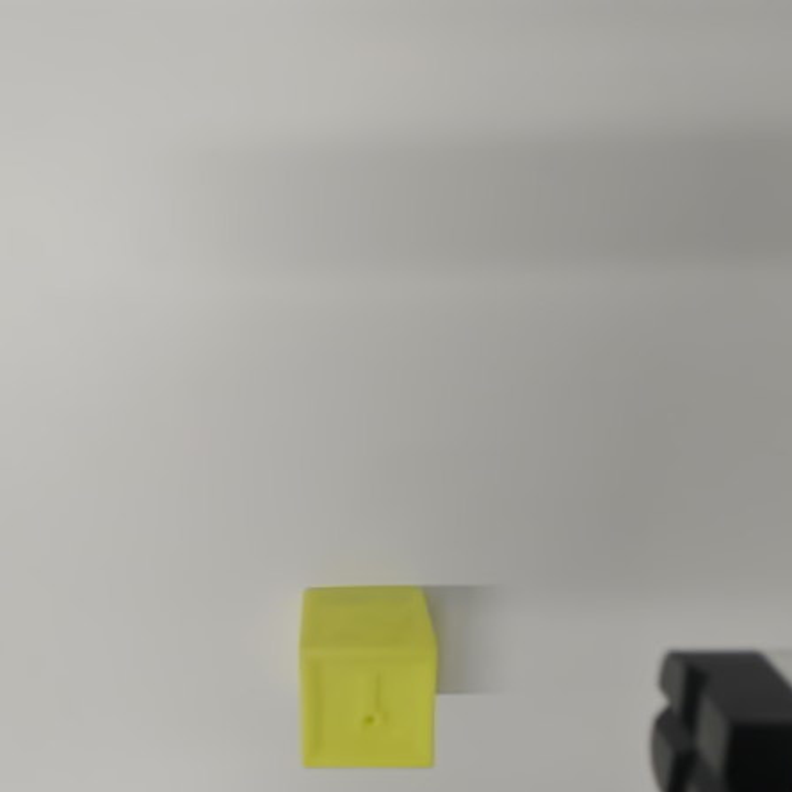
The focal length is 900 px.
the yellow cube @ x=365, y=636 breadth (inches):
2.1
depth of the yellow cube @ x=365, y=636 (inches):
14.2
